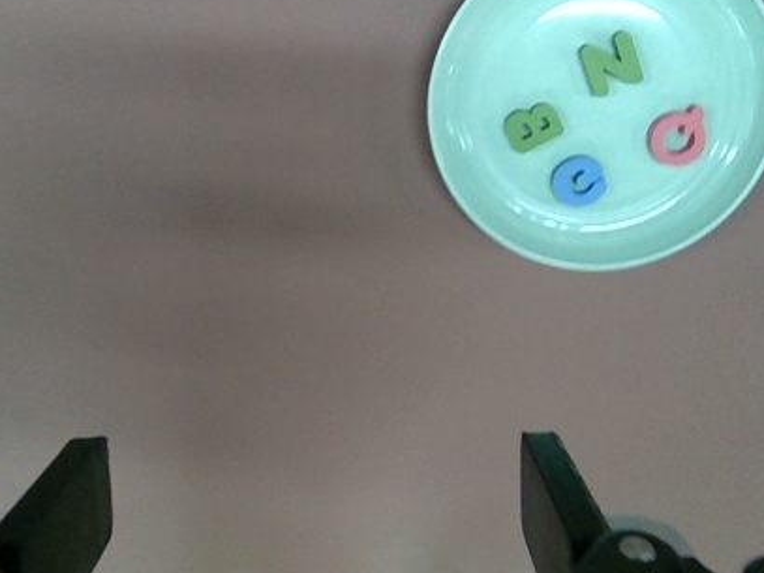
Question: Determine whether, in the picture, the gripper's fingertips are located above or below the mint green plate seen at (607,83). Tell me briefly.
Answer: The gripper's fingertips appear below the mint green plate seen at (607,83) in the picture.

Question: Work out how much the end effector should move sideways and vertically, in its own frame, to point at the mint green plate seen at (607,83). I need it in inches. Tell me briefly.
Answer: The gripper should go 6.2 inches right and 3.5 inches up.

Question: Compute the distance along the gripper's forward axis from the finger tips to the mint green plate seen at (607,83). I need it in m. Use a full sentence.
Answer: Counting only the direction the gripper points, the mint green plate seen at (607,83) is ahead of the jaw tips by 0.276 metres.

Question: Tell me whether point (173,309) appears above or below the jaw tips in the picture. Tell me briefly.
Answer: Point (173,309) appears above the jaw tips in the picture.

